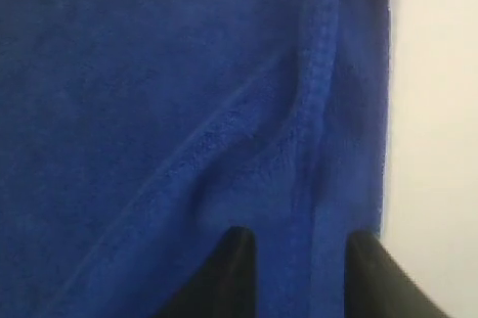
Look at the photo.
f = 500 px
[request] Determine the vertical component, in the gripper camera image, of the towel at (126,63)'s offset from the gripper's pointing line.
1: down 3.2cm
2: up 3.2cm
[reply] 2: up 3.2cm
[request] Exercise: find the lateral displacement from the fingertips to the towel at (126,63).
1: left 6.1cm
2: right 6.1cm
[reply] 1: left 6.1cm
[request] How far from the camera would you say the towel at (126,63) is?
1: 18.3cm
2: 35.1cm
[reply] 1: 18.3cm
